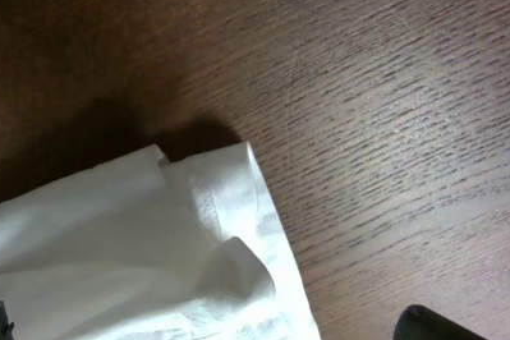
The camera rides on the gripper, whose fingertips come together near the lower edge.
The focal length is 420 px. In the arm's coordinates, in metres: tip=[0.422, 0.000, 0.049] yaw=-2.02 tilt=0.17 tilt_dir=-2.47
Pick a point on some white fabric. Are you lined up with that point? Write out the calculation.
White fabric: pixel (133, 258)
Spot straight below the gripper: (180, 208)
Gap right in the image ≈ -0.016 m
Gap up in the image ≈ -0.019 m
Image right, in the arm's axes = (cos(yaw), sin(yaw)) = (cos(-2.02), sin(-2.02)) = (-0.434, -0.901)
Image up, in the arm's axes = (-sin(yaw), cos(yaw)) = (0.901, -0.434)
Move = gap right × image right + gap up × image up = -0.016 × (-0.434, -0.901) + (-0.019) × (0.901, -0.434) = (-0.010, 0.023) m
New position = tip + move = (0.422, 0.000) + (-0.010, 0.023) = (0.412, 0.023) m
Length of the move = √((-0.010)² + 0.023²) = 0.025 m
Lined up (within 0.02 m)? 0.025 ≥ 0.02, so no
